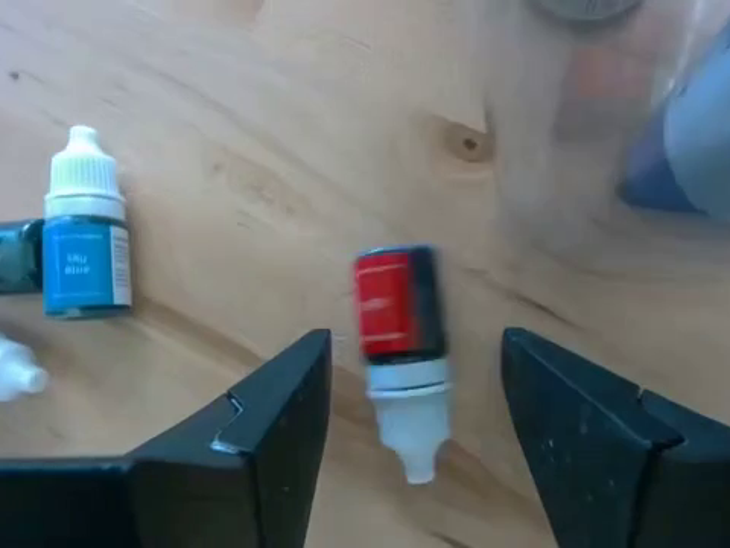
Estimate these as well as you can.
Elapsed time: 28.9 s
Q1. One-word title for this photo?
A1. Bottles

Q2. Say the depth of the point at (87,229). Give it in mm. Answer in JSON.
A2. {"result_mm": 110}

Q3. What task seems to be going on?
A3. Picking up a small bottle

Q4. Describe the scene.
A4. Small dropper bottles with white caps lie on a pale wooden surface, including one with a red label between two black gripper fingers. Another with a blue label is at the left, and a blurry translucent object is at the upper right.

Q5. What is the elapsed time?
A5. 28.9 s

